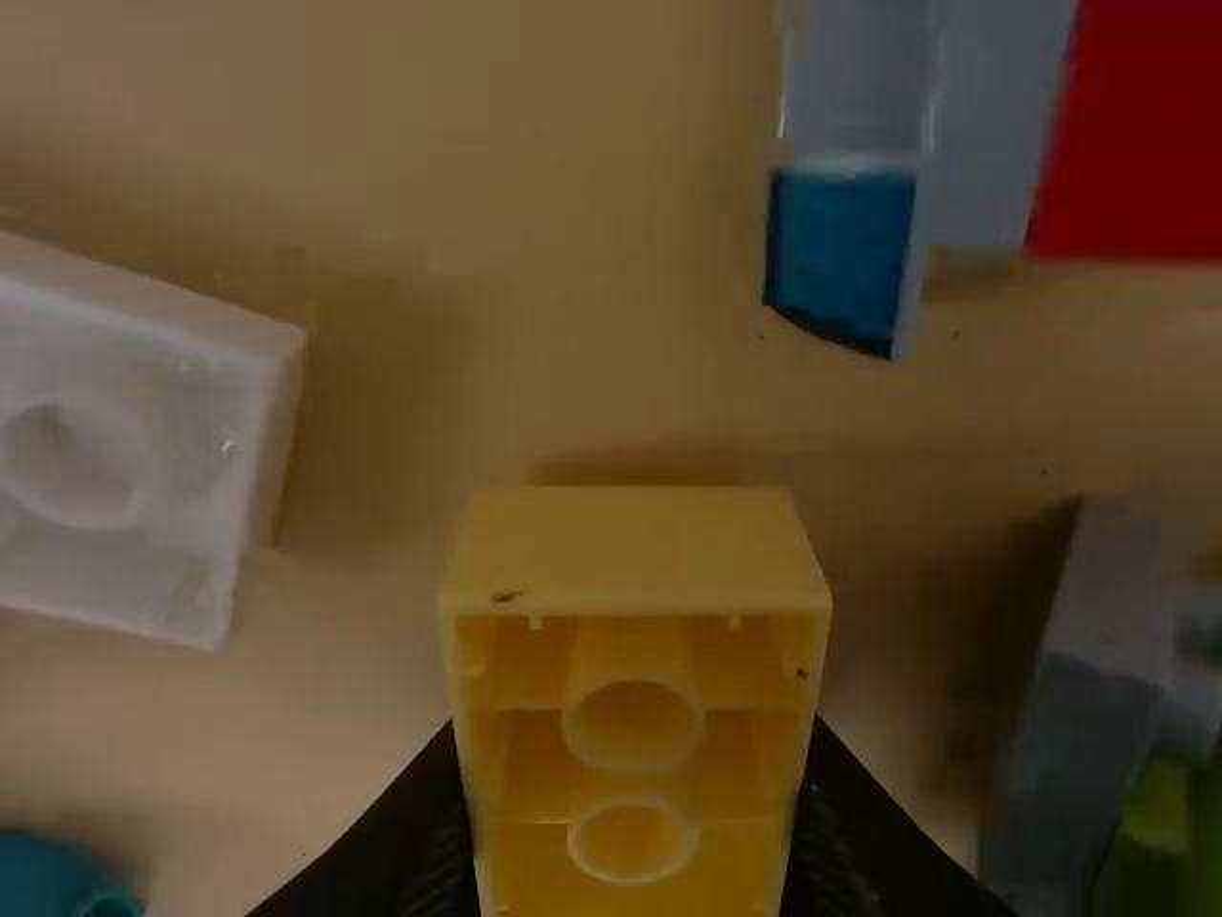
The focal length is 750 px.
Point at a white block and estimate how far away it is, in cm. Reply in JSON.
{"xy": [134, 449], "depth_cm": 6.8}
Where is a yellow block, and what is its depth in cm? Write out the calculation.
Pixel: (631, 553)
Edge pixels: (453, 701), (816, 701)
Apparent span = 816 - 453 = 363 px
Real span ≈ 3.2 cm
Depth = focal length * real span / apparent span = 750 * 3.2 / 363 = 6.6 cm
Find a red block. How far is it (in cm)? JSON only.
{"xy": [1146, 132], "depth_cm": 5.2}
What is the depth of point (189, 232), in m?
0.069
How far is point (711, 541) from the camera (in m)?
0.068
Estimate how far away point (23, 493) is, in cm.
6.8
